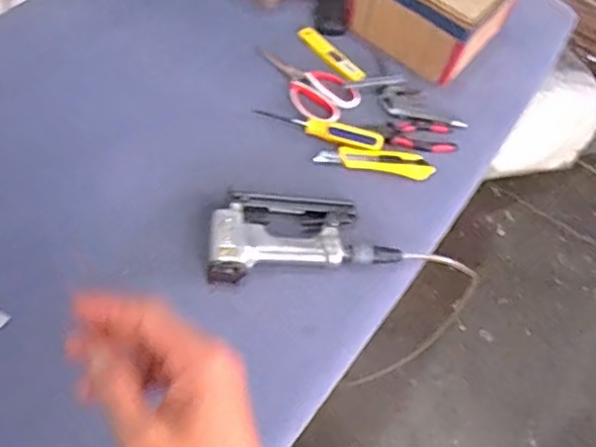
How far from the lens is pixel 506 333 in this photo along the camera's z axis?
159.7cm

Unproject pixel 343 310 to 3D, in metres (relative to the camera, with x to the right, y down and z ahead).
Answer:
(0.059, 0.112, 0.747)

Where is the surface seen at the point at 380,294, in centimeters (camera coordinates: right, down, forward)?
(10.9, 9.4, 76.7)

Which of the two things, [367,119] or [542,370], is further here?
[542,370]

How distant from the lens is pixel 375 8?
950 mm

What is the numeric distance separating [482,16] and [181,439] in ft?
2.712

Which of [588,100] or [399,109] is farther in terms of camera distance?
[588,100]

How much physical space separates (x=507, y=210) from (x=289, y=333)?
4.140 feet

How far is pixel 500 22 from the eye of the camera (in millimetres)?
1020

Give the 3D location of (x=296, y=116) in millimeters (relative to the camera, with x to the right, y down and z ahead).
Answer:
(-3, -164, 896)

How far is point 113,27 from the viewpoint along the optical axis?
97.4cm

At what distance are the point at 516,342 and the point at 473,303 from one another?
0.504 ft

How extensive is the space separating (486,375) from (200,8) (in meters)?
1.155

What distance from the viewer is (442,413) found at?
58.02 inches

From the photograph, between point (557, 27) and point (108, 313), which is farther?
point (557, 27)

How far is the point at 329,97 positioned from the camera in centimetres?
92.9

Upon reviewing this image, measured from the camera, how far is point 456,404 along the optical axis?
1.496 m

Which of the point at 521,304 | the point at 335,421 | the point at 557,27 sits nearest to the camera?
the point at 557,27

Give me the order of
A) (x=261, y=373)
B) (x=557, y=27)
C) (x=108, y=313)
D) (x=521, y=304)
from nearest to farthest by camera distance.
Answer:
(x=108, y=313), (x=261, y=373), (x=557, y=27), (x=521, y=304)

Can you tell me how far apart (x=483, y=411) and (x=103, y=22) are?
1263mm

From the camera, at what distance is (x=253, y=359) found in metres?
0.727

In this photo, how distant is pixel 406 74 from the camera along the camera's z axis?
967 millimetres

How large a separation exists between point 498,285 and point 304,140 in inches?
40.55
